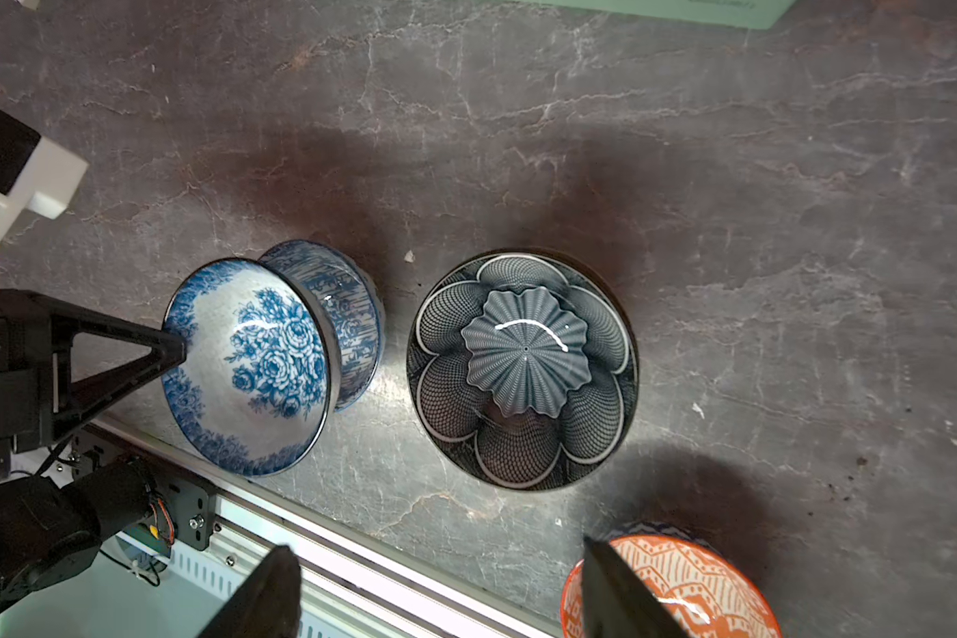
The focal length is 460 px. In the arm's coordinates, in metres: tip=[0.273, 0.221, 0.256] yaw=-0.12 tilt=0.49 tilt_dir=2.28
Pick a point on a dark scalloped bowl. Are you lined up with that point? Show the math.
Dark scalloped bowl: at (525, 370)
Going straight down, the gripper lands at: (552, 361)
Gap right in the picture ≈ -0.015 m
Gap up in the picture ≈ -0.007 m
Picture right, in the arm's axes = (cos(yaw), sin(yaw)) = (cos(-0.12), sin(-0.12)) = (0.993, -0.120)
Picture up, in the arm's axes = (-sin(yaw), cos(yaw)) = (0.120, 0.993)
Move = gap right × picture right + gap up × picture up = -0.015 × (0.993, -0.120) + (-0.007) × (0.120, 0.993) = (-0.016, -0.005) m
New position = tip + move = (0.273, 0.221) + (-0.016, -0.005) = (0.257, 0.216) m
Length of the move = √((-0.016)² + (-0.005)²) = 0.017 m
Lined up (within 0.02 m)? 0.017 < 0.02, so yes
